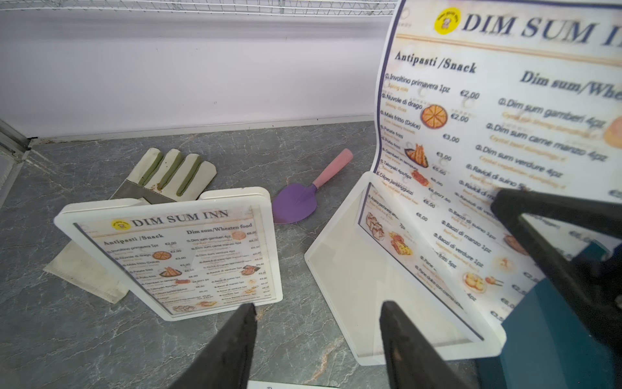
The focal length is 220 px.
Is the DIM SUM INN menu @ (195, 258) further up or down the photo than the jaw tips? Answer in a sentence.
In the photo, the DIM SUM INN menu @ (195, 258) appears further up.
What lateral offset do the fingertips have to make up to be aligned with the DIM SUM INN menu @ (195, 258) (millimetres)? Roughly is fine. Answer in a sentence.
Lining my fingers up with the DIM SUM INN menu @ (195, 258) takes a sideways move of 126 mm left.
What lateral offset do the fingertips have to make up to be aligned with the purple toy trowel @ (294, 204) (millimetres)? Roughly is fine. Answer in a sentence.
Lining my fingers up with the purple toy trowel @ (294, 204) takes a sideways move of 36 mm left.
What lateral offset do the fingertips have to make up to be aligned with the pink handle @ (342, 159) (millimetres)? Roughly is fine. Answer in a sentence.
Lining my fingers up with the pink handle @ (342, 159) takes a sideways move of 60 mm right.
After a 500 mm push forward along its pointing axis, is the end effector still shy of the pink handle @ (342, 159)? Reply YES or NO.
NO
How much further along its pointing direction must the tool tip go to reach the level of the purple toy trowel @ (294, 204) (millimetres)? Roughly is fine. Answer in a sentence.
The approach-axis offset between the TCP and the purple toy trowel @ (294, 204) is 307 mm.
